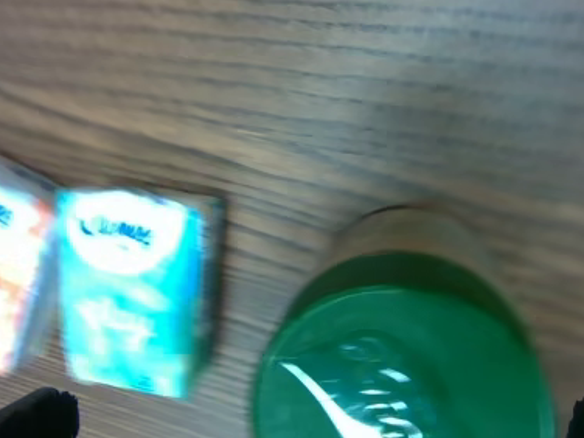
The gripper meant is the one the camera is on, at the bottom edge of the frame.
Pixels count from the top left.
Query: Is the gripper pointing at the green-lidded jar @ <404, 415> tightly enough, meaning within 4 cm?
1: Yes
2: No
Result: 1: Yes
Query: tcp to the teal tissue pack @ <135, 326> along the approach axis, how far
1: 14 cm
2: 8 cm
Result: 2: 8 cm
Query: Sideways, where's the teal tissue pack @ <135, 326> compared to the fingertips?
1: right: 7 cm
2: left: 7 cm
Result: 2: left: 7 cm
